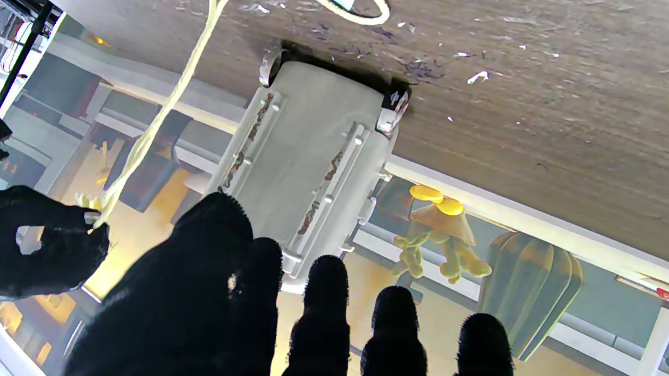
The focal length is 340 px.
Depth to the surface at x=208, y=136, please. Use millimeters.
774 millimetres.
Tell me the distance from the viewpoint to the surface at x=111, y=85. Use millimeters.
922 millimetres.
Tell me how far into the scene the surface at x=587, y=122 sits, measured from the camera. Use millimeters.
307 millimetres.
